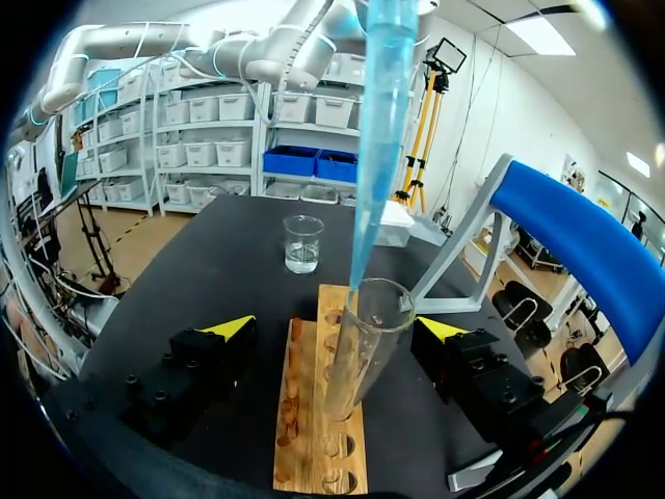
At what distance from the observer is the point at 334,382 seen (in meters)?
0.085

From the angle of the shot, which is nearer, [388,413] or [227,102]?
[388,413]

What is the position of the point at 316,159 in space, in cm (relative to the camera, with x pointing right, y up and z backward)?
(-16.1, 64.7, -161.1)

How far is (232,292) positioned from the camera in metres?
0.307

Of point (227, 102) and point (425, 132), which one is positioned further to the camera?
point (425, 132)

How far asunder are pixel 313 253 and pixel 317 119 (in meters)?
1.416

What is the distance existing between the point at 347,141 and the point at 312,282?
2016 mm

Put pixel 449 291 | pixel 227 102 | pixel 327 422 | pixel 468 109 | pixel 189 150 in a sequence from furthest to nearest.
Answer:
pixel 468 109 → pixel 189 150 → pixel 227 102 → pixel 449 291 → pixel 327 422

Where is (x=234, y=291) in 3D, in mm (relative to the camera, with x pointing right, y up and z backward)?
(-160, -76, -309)

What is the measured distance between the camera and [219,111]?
1411 mm

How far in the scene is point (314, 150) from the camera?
2029 millimetres

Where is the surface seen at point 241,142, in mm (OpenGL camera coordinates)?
(-793, 831, -1562)

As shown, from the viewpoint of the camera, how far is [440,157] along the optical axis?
83.81 inches

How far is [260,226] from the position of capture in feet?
1.609

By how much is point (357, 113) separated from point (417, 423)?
1.768 metres

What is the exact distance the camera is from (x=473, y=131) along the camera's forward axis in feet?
6.397

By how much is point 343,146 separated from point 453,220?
1.701 metres

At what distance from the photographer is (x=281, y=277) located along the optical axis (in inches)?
14.13

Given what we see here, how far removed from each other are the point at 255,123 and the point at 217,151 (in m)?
0.431

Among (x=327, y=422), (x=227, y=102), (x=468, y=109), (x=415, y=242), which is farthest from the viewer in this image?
(x=468, y=109)

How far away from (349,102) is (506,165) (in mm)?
1451

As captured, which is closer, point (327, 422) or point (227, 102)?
point (327, 422)

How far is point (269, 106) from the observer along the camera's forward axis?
143.6 cm
